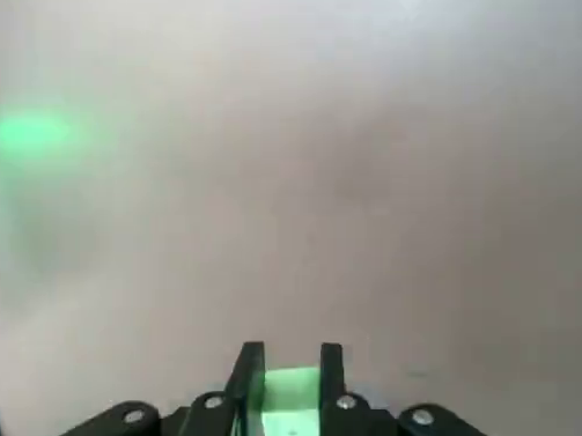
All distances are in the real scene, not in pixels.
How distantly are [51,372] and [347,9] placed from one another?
1.361ft

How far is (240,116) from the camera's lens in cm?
24.9

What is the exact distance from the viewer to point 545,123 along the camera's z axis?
166mm

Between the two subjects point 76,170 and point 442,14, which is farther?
point 76,170

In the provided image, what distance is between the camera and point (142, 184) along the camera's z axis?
1.001 feet

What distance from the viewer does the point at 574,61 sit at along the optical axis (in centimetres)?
15.7

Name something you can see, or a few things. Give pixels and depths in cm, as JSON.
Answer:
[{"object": "small green cube", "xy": [288, 411], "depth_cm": 14.4}]

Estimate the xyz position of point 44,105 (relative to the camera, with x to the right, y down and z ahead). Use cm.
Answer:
(-18.9, -8.6, 35.4)

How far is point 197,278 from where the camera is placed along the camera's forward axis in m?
0.29

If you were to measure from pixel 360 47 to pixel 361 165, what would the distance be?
53 mm

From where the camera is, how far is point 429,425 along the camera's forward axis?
0.318 ft

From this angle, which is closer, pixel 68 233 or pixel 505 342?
pixel 505 342

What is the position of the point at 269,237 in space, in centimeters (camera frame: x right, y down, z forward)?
(-1.2, 1.1, 25.1)

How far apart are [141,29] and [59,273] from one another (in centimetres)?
22.2

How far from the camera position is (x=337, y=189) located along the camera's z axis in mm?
221

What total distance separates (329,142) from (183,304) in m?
0.15

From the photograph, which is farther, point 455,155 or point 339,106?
point 339,106

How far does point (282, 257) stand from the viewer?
0.25 m
